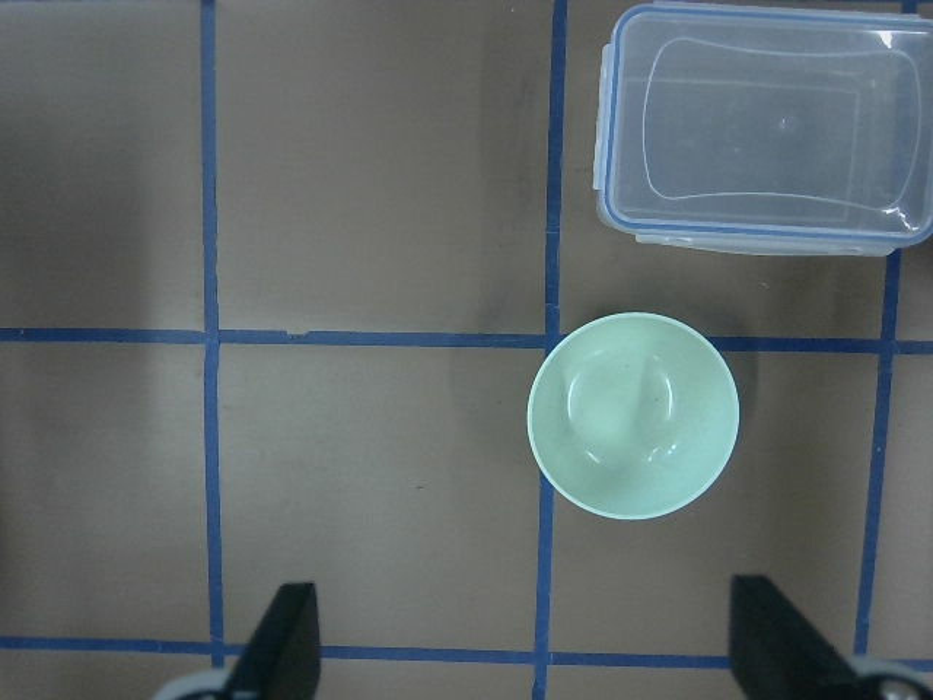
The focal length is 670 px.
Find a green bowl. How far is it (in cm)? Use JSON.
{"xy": [633, 401], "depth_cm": 47.6}
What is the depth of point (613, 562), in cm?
49.5
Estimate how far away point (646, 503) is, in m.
0.441
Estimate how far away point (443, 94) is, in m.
0.465
